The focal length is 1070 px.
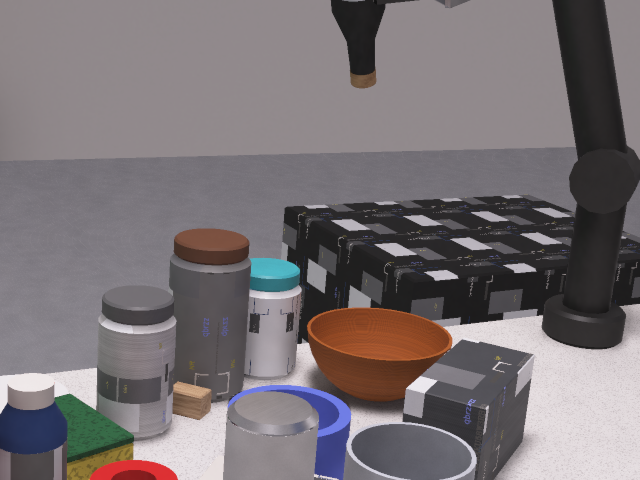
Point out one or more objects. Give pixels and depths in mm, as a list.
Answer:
- box (476, 400): 779 mm

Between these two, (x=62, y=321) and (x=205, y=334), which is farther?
(x=62, y=321)

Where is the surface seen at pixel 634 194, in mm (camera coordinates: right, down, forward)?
(1661, -240, 5636)

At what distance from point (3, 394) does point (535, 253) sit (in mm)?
1338

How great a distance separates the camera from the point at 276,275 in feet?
3.140

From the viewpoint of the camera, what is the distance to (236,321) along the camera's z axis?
2.989 ft

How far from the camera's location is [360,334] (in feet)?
3.376

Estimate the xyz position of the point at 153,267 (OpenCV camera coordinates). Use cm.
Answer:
(-59.1, 9.8, 378.8)

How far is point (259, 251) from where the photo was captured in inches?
160.71

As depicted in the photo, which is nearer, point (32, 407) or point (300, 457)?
point (300, 457)

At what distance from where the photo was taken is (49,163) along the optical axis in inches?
206.34

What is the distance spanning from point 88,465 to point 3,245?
3.277m

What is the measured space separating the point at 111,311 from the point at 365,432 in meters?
0.231

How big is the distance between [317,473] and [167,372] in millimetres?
149

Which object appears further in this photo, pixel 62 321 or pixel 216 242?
pixel 62 321

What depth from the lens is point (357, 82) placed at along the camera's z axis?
1227 millimetres

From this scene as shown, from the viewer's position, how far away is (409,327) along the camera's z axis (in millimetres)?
1024

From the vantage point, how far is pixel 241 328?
919mm
